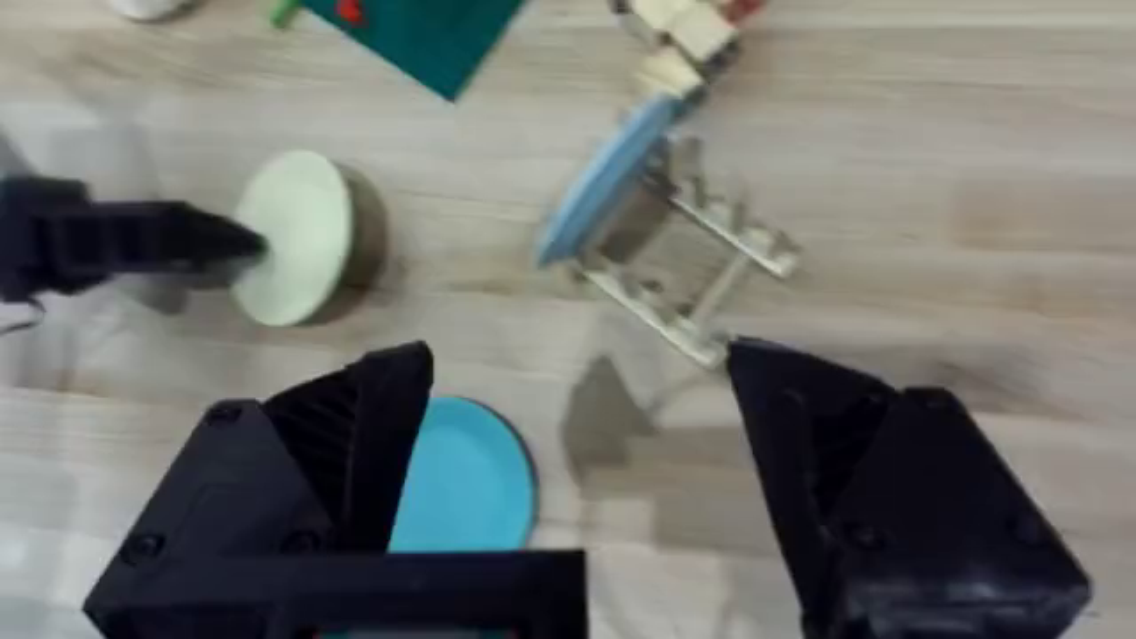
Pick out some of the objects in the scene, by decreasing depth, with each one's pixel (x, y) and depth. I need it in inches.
1. green object: [441, 45]; 17.4 in
2. white round object: [300, 203]; 16.8 in
3. light blue plate: [469, 485]; 15.3 in
4. wooden block: [700, 31]; 15.1 in
5. wooden block: [666, 70]; 15.1 in
6. light blue plate: [613, 171]; 11.6 in

